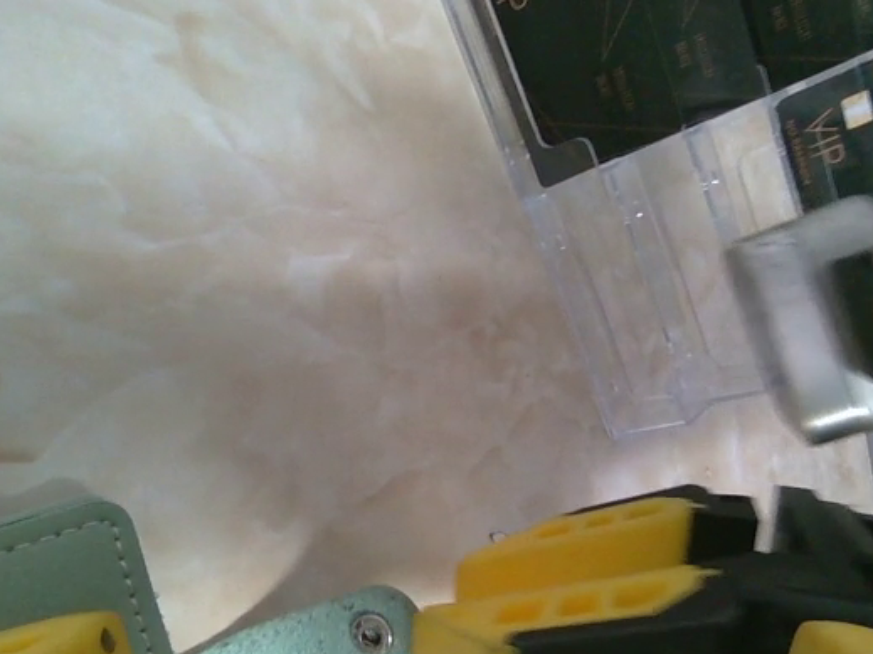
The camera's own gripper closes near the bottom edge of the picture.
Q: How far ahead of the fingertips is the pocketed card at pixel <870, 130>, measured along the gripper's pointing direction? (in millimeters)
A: 193 millimetres.
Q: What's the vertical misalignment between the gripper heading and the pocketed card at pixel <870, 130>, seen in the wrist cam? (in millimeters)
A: Up 59 millimetres.
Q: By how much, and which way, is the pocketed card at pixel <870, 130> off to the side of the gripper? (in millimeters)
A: Right 151 millimetres.
